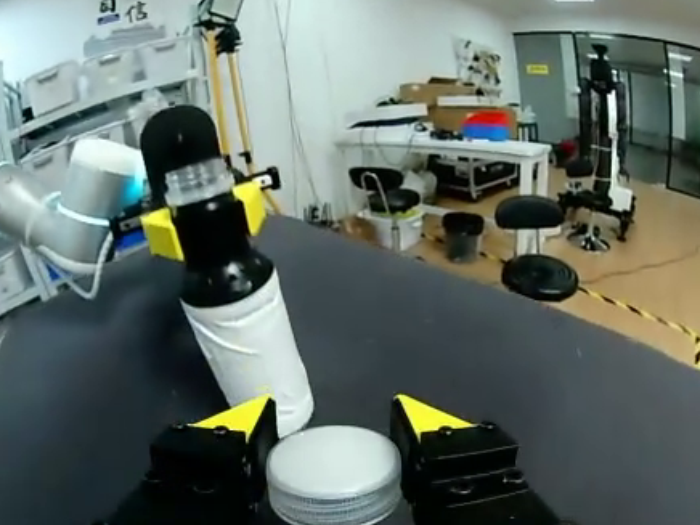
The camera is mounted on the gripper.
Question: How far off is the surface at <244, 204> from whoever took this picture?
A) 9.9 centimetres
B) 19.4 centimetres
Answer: B

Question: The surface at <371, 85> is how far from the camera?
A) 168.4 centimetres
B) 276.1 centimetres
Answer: B

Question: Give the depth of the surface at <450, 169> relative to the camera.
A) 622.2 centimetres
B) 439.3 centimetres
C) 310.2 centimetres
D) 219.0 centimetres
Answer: C

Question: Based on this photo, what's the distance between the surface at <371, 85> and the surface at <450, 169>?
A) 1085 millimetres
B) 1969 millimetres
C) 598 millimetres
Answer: A

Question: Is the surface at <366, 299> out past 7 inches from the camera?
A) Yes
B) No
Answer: A

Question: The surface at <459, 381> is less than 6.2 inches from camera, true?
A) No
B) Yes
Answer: A

